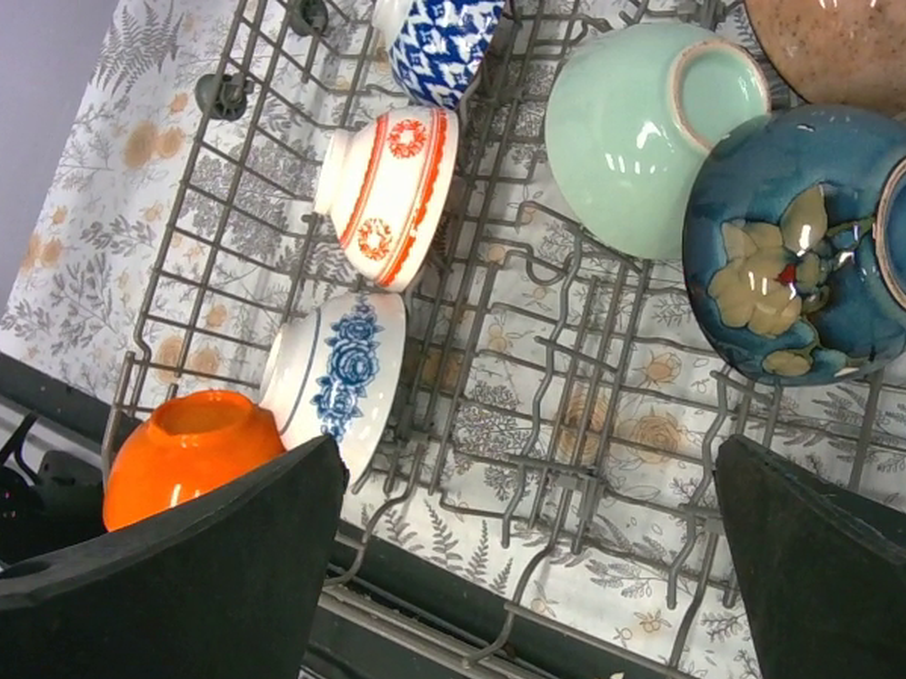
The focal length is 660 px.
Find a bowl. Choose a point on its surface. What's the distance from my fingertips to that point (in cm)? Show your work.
Where the fingertips would meet: at (527, 451), depth ≈ 14.9 cm
Bowl: at (829, 257), depth ≈ 23.4 cm
Ahead = object depth − fingertip depth = 23.4 − 14.9 = 8.5 cm
Right of the fingertips ≈ 10.8 cm
Down from the fingertips ≈ -5.9 cm
Distance = √(ahead² + right² + down²) = √(8.5² + 10.8² + (-5.9)²) = 15.0 cm
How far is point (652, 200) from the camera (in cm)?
30.4
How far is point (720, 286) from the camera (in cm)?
25.8
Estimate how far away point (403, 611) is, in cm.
40.9
